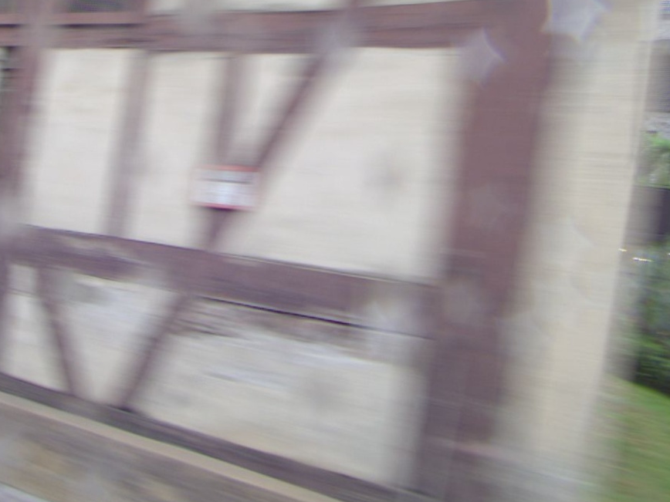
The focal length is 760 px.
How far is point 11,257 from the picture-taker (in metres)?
4.05

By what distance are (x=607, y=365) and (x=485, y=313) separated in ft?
1.50

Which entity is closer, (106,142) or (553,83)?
(553,83)

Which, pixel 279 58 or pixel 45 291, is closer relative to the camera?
pixel 279 58

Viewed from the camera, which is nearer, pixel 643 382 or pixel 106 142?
pixel 106 142

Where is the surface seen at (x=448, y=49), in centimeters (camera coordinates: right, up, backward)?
(46, 82, -336)

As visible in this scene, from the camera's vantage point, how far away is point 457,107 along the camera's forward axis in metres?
3.31

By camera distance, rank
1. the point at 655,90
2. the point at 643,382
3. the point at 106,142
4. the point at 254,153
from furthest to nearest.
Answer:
the point at 643,382 > the point at 106,142 > the point at 254,153 > the point at 655,90

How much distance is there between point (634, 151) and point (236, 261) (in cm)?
167

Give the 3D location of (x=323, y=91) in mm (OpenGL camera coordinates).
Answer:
(-63, 693, -3476)

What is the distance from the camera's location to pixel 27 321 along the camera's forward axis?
395 centimetres

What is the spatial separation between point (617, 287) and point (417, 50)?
1.20m

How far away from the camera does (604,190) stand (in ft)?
10.3

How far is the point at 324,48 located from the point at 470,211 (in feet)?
3.11

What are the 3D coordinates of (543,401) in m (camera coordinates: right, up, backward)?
(0.77, -0.55, -3.15)

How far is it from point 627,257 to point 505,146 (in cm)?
60

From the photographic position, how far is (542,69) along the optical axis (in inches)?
126

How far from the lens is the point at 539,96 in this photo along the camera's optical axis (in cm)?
321

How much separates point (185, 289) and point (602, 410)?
1.82 meters

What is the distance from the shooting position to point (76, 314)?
384 centimetres

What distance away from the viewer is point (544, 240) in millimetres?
3169

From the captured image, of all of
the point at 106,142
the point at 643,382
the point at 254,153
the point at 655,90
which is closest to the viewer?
the point at 655,90

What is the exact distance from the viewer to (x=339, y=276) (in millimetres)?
3443
